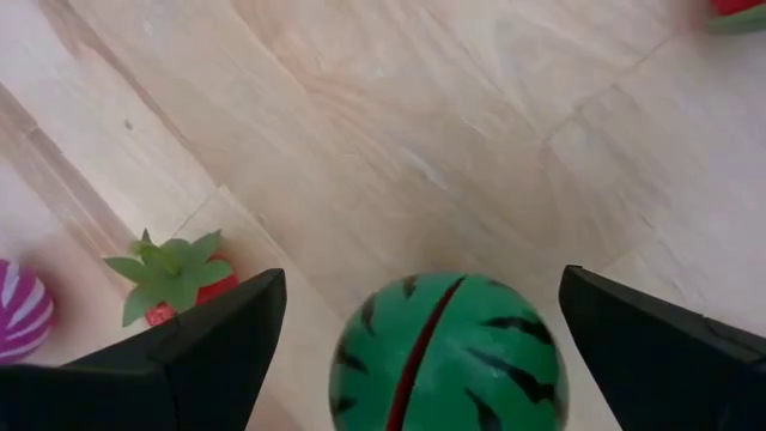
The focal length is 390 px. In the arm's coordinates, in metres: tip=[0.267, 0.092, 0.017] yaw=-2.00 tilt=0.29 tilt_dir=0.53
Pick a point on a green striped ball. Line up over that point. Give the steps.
Green striped ball: at (449, 352)
Spot straight below the gripper: (421, 283)
Error right in the image ≈ 0.010 m
Error up in the image ≈ -0.009 m
Image right, in the arm's axes = (cos(yaw), sin(yaw)) = (cos(-2.00), sin(-2.00)) = (-0.416, -0.909)
Image up, in the arm's axes = (-sin(yaw), cos(yaw)) = (0.909, -0.416)
Move = error right · image right + error up · image up = 0.010 · (-0.416, -0.909) + (-0.009) · (0.909, -0.416) = (-0.012, -0.005) m
New position = tip + move = (0.267, 0.092) + (-0.012, -0.005) = (0.255, 0.087) m
Distance to move = √((-0.012)² + (-0.005)²) = 0.013 m
Lined up before the move (within 0.02 m)? 0.013 < 0.02, so yes
